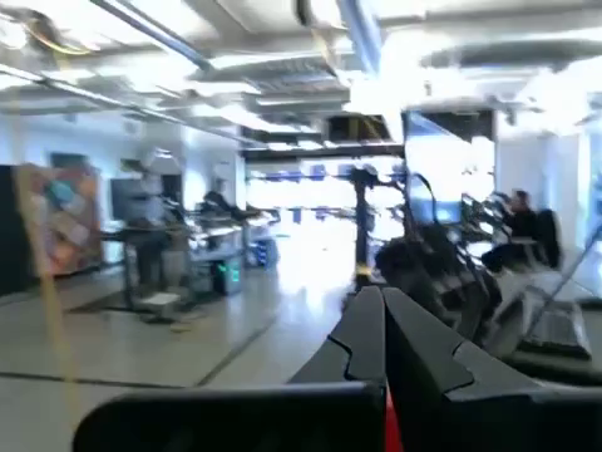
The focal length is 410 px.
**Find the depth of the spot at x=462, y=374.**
6 centimeters.

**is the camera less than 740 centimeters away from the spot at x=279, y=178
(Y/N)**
Y.

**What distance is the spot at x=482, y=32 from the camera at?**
326 centimeters.

